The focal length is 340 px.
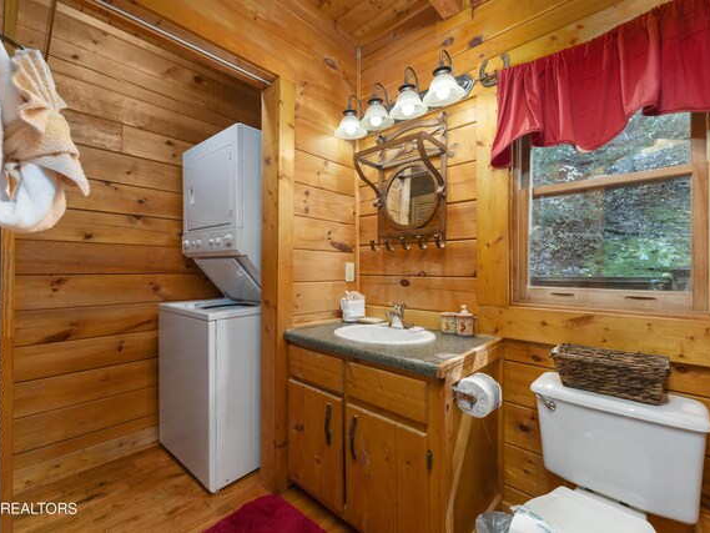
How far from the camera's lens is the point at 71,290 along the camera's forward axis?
194cm

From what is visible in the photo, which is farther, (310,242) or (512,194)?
(310,242)

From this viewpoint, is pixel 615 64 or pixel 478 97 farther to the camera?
pixel 478 97

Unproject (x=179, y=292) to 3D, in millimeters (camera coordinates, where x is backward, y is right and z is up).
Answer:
(-2345, -1195, -179)

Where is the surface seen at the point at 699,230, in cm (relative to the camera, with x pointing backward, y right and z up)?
(-113, 118, 12)

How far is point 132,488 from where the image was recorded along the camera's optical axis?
1.78m

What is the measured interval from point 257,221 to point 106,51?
142 centimetres

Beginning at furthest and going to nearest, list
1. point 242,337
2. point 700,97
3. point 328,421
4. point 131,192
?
point 131,192 → point 242,337 → point 328,421 → point 700,97

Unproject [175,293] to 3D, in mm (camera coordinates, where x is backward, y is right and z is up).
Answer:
(-2328, -1211, -186)

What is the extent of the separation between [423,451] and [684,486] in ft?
2.48

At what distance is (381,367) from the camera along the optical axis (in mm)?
1290

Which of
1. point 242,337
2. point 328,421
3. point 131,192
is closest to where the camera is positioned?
point 328,421

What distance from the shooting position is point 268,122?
174 centimetres

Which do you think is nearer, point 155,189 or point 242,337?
point 242,337

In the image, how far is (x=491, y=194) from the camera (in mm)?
1511

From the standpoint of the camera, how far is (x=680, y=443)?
96 centimetres

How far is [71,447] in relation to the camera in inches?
76.0

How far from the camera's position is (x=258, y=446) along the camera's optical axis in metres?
1.87

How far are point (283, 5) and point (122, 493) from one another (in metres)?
2.60

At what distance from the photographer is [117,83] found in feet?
6.87

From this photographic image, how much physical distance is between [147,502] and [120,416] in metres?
0.65

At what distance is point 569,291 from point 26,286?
2.64 meters

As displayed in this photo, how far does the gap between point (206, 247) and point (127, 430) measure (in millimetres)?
1240
